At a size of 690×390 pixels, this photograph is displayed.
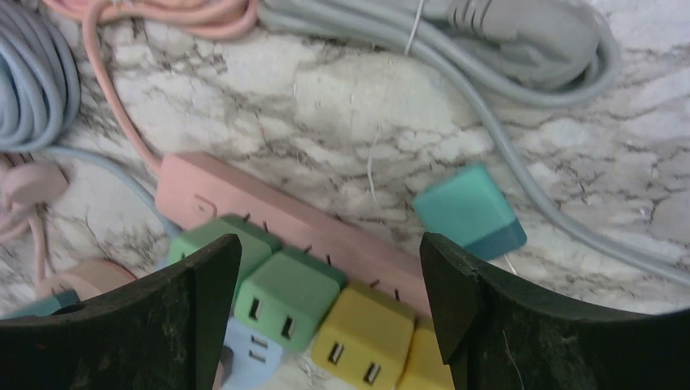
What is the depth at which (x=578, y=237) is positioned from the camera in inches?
7.01

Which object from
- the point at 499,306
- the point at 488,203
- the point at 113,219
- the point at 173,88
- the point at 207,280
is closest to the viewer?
the point at 499,306

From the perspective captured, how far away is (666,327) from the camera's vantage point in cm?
4.2

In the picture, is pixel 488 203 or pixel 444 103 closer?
pixel 488 203

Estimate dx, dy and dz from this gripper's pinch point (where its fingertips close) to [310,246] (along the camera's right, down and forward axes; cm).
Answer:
(-1.4, 1.0, 5.2)

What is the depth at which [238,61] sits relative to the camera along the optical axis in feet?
0.713

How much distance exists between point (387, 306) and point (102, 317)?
0.446 feet

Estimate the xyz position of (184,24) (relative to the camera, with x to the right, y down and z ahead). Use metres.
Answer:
(-0.093, -0.098, 0.199)

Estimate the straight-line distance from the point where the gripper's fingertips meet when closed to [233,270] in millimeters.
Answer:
41

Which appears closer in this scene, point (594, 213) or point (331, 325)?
point (331, 325)

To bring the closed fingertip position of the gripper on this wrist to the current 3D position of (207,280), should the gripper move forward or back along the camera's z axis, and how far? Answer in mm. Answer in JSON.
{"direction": "back", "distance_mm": 37}

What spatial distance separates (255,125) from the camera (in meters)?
0.224

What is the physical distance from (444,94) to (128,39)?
8.45 inches

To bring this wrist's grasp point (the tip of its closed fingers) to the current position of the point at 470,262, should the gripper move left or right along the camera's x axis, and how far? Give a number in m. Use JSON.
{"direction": "right", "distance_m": 0.044}

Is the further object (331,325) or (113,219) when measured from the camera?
(113,219)

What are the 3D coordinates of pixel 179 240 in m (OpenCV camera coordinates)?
(-0.081, 0.021, 0.169)

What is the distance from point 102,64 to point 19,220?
168 millimetres

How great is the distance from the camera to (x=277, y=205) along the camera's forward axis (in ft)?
0.673

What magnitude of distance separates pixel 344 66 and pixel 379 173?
0.064m

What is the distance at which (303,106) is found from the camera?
8.33 inches

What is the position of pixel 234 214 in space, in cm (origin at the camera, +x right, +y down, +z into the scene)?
(-6.7, 1.0, 21.0)

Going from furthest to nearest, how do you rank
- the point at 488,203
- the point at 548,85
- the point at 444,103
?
the point at 444,103, the point at 488,203, the point at 548,85

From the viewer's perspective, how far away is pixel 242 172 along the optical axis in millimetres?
231

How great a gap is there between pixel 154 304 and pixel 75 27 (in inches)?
10.58

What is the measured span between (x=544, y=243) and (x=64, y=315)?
201 millimetres

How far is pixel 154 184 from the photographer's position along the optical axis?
0.260m

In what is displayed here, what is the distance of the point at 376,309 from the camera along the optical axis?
6.87 inches
